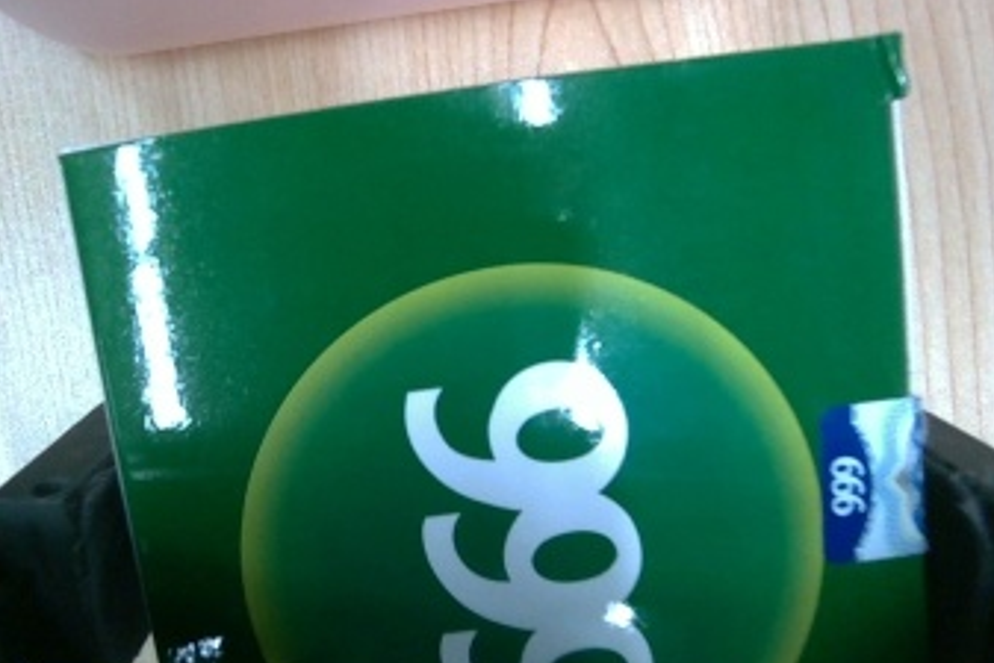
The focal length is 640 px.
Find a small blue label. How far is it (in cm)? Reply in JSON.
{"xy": [874, 428], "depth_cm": 5.9}
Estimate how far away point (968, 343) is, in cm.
13.7
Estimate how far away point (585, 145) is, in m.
0.056
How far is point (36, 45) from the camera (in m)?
0.126
